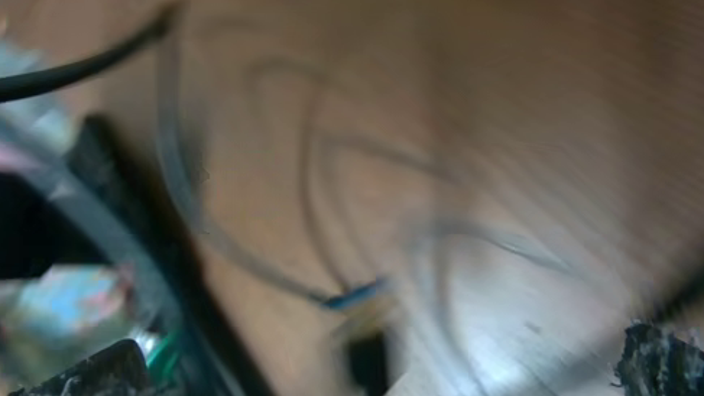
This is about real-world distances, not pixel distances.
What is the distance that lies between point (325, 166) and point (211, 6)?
0.733ft

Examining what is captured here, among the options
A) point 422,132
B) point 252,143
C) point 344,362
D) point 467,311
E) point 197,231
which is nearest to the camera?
point 467,311

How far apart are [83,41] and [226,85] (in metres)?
0.365

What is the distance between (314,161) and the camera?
1.086ft

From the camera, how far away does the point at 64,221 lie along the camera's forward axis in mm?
408

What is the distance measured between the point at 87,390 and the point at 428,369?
0.208 meters

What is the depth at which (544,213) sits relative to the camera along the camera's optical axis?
0.222 m

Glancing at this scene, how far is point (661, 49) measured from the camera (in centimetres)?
19.7

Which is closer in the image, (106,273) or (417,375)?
(417,375)

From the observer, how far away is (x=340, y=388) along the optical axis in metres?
0.294

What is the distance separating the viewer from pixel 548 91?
0.747 feet

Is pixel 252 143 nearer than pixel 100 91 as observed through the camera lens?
Yes

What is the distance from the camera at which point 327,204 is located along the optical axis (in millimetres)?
318

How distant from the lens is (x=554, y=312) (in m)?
0.213

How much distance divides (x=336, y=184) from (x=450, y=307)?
114 millimetres

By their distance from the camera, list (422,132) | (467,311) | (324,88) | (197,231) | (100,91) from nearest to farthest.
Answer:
1. (467,311)
2. (422,132)
3. (324,88)
4. (197,231)
5. (100,91)

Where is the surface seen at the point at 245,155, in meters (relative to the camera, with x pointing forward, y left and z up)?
(0.385, 0.086, 0.034)

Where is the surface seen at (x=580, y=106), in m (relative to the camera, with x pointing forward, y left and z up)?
(0.217, -0.108, 0.043)

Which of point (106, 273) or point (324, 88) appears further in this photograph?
point (106, 273)

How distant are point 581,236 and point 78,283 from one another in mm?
423

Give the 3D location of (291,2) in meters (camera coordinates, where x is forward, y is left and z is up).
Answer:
(0.366, 0.046, 0.150)

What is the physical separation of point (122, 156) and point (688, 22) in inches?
20.06

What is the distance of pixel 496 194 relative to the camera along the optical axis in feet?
0.785
